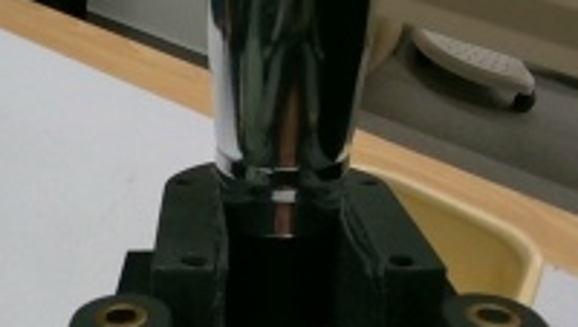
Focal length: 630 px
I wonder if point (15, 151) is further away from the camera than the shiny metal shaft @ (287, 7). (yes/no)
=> yes
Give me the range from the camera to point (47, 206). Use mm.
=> Its depth is about 364 mm.
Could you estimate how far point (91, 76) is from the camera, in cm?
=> It's about 49.8 cm away.
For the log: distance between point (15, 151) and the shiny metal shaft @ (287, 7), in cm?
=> Roughly 37.6 cm.
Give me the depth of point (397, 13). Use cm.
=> Depth: 149.6 cm.
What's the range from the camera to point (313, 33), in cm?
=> Somewhere near 7.6 cm.
